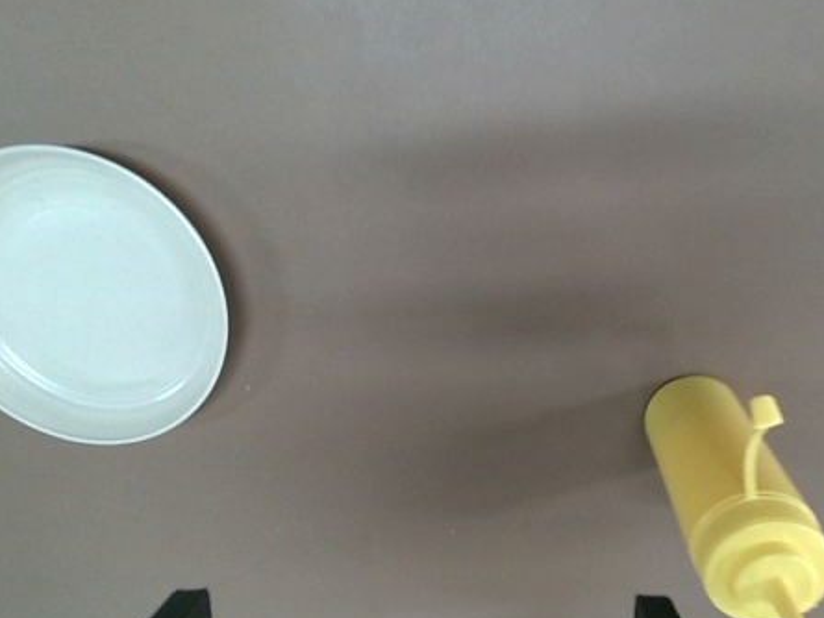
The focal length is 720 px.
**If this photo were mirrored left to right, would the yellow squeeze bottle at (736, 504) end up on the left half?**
yes

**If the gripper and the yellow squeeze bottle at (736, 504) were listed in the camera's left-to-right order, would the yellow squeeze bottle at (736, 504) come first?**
no

